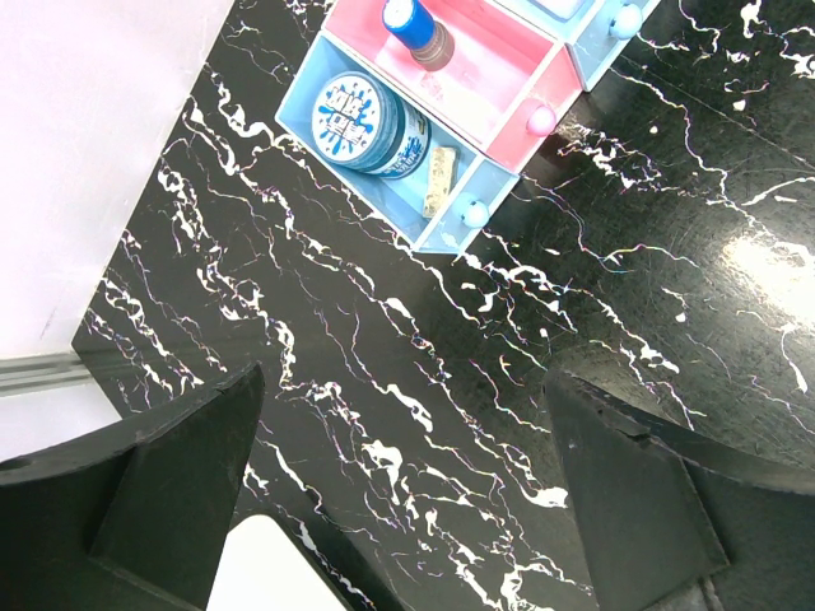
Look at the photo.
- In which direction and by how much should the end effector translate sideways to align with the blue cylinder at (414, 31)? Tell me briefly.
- Something like 0.4 cm right.
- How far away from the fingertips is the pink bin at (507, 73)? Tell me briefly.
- Something like 30.3 cm.
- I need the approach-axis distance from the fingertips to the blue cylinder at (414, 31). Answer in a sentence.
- That'd be 28.7 cm.
